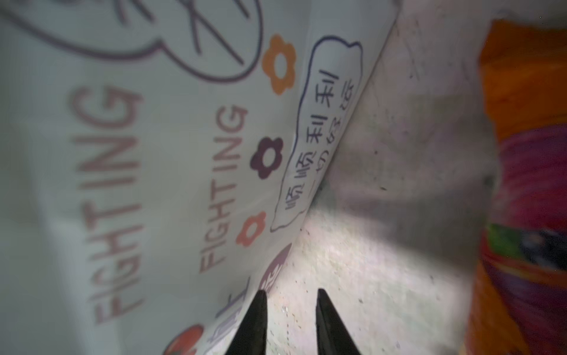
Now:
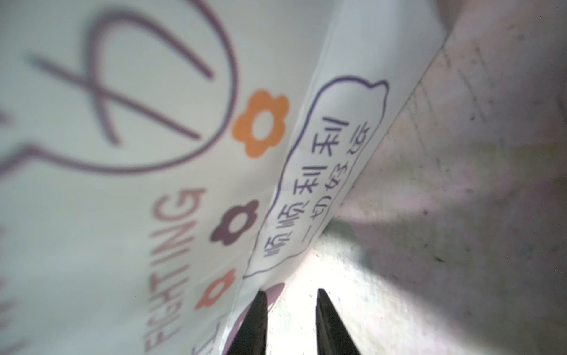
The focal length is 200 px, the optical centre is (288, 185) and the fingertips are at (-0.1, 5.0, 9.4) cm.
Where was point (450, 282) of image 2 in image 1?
[389, 205]
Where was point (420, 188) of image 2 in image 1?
[374, 133]
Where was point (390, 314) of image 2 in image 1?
[347, 239]
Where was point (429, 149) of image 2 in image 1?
[381, 101]
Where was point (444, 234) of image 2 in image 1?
[387, 168]
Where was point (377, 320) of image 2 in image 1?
[337, 246]
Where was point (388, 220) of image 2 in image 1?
[349, 162]
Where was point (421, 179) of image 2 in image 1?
[374, 126]
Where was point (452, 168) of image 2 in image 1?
[396, 115]
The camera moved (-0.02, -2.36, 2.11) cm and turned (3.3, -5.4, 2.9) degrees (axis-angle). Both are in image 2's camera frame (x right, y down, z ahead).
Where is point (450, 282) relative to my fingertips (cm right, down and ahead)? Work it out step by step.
In image 1: (389, 205)
Lens distortion: small
Without the rotation = (389, 205) rotated by (-3.3, 5.4, -2.9) degrees = (416, 212)
Parallax in y = 212 − 282 = -70 px
Pixels from centre = 212 − 185 = 27 px
Depth = (focal length × move down − pixels from centre × move ahead) ÷ parallax = (200 × (-2.36) − 27 × 2.11) ÷ (-70) = (-472 − 56.97) ÷ (-70) = -528.97 ÷ (-70) = 7.6 cm
Right of the camera ≈ 6.1 cm
Down from the camera ≈ 3.4 cm
From the fingertips = (right, down, depth) − fingertips = (6.1, 3.4, 7.6) − (-0.1, 5.0, 9.4) = (6.2, -1.6, -1.8) cm
Would the fingertips close on that exact spot? no
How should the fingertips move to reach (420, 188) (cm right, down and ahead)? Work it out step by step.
In image 1: (374, 133)
Lens distortion: small, but non-square pixels can throw off triangulation
Depth ≈ 8.3 cm
Right of the camera = (x − centre x) × depth ÷ focal length = (420 − 288) × 8.3 ÷ 200 = 5.5 cm
Down from the camera = (y − centre y) × depth ÷ focal length = (188 − 185) × 8.3 ÷ 200 = 0.1 cm
From the fingertips = (right, down, depth) − fingertips = (5.5, 0.1, 8.3) − (-0.1, 5.0, 9.4) = (5.6, -4.9, -1.1) cm
Would the fingertips close on that exact spot? no
